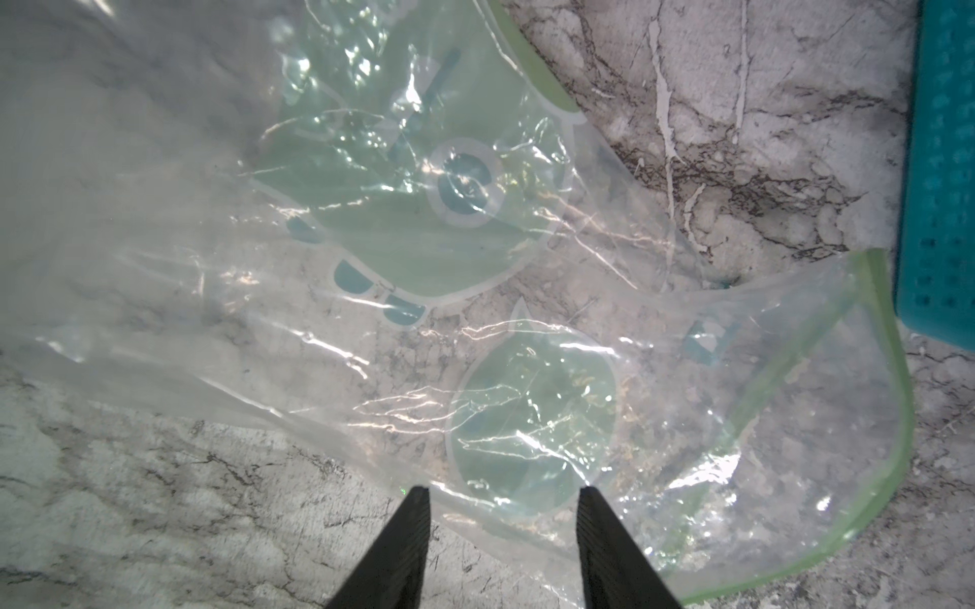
the empty zip-top bag at <423, 237> sideways correction: left by 1.6 inches
vertical aim offset for the empty zip-top bag at <423, 237>, gripper frame: up by 1.4 inches
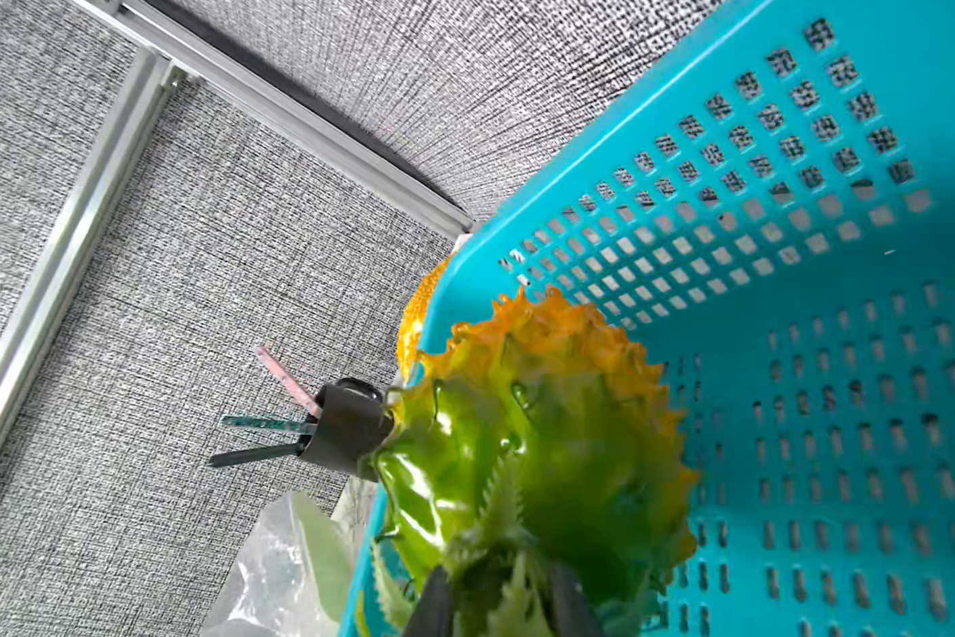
the basket at <852, 363> sideways correction: right by 5.0 inches
vertical aim offset for the basket at <852, 363>, gripper frame: up by 0.2 inches
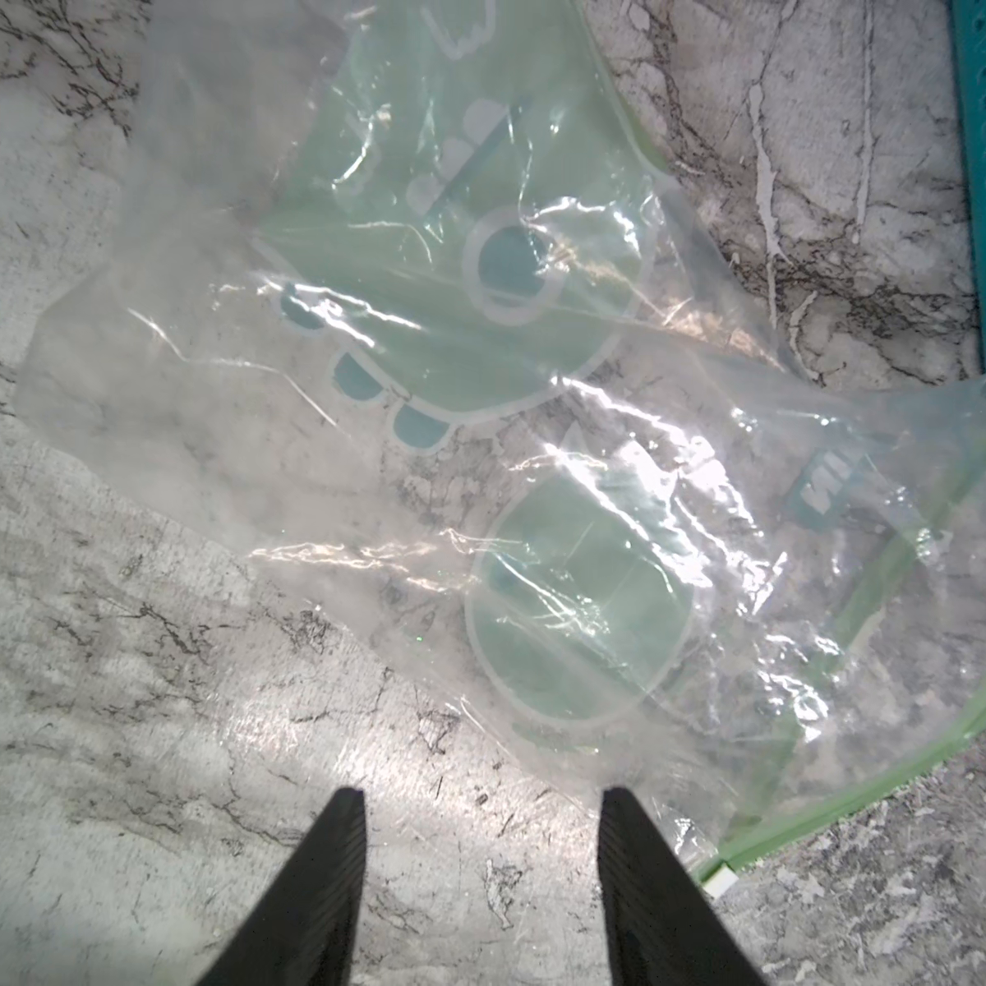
the bag at <521, 427> sideways correction: right by 0.9 inches
vertical aim offset for the bag at <521, 427>, gripper frame: up by 0.3 inches
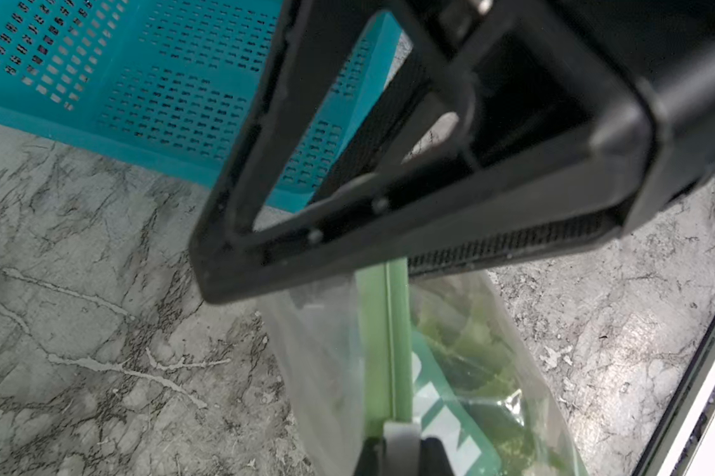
vertical aim offset for the pale green zip strip at <389, 343>, gripper frame: up by 0.9 inches
